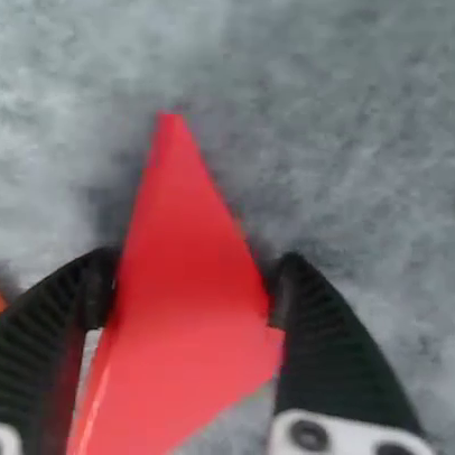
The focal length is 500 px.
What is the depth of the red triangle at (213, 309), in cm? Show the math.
Actual size ≈ 3.4 cm
Edge pixels: (118, 283), (266, 324)
Apparent size = sqrt((266 - 118)^2 + (324 - 283)^2) = 154 px
Distance from the camera = focal length * actual size / apparent size = 500 * 3.4 / 154 = 11.0 cm
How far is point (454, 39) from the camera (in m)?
0.09
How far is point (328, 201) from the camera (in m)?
0.11
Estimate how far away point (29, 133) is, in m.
0.10
